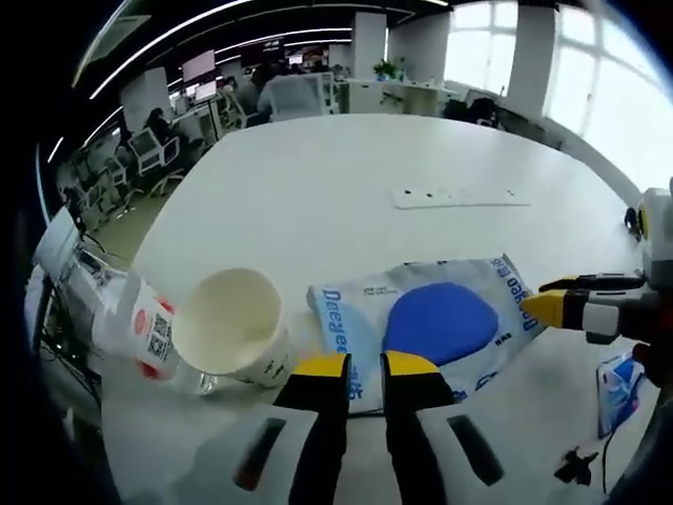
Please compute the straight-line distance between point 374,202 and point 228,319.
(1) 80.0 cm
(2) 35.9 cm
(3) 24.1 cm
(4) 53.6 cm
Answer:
(3) 24.1 cm
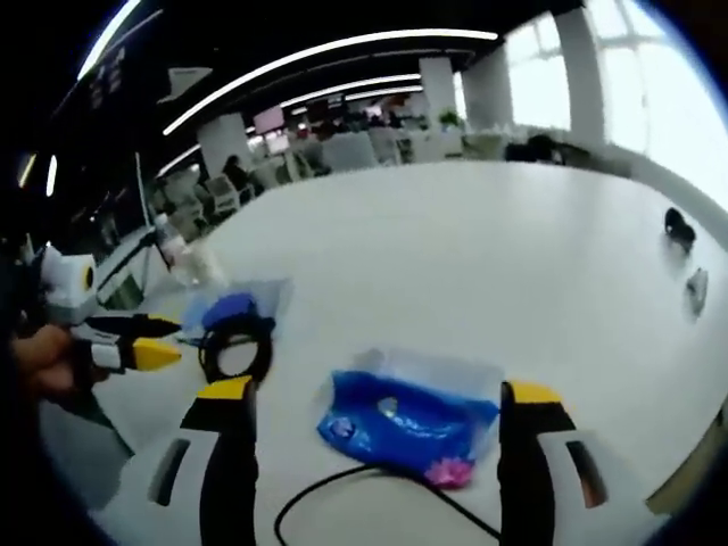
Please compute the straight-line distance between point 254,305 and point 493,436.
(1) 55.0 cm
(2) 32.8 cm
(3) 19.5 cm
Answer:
(2) 32.8 cm
